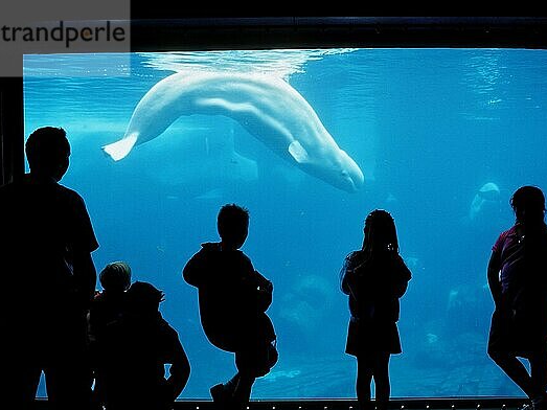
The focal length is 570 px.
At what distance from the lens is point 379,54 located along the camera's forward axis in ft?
65.6

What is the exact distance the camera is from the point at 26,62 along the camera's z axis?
1459 centimetres

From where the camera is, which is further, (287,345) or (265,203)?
(265,203)

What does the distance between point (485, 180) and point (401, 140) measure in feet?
66.6

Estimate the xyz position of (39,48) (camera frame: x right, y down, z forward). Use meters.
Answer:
(-1.96, -1.31, 4.86)

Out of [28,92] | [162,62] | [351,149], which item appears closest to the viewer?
[162,62]

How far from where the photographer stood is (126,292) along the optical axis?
3073mm

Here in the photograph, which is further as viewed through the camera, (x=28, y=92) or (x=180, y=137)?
(x=180, y=137)

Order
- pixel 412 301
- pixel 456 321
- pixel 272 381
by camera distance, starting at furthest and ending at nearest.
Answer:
pixel 412 301 → pixel 456 321 → pixel 272 381

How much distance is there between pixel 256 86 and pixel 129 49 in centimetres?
617

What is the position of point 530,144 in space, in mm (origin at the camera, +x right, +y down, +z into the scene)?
(25406, -5941, 56223)

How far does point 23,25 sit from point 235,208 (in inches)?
105

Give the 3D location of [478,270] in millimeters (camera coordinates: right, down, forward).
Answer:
(21746, 6934, 60515)

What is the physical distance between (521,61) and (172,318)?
1456 inches

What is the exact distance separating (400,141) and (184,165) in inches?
804

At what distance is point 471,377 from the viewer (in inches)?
1093

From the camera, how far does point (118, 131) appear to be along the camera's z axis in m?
33.2

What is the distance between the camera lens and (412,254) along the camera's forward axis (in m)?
62.1

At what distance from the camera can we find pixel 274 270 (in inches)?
2420

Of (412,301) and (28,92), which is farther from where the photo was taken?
(412,301)

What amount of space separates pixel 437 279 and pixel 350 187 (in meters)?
54.8

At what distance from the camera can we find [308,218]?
67.5 metres

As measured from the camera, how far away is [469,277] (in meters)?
60.8
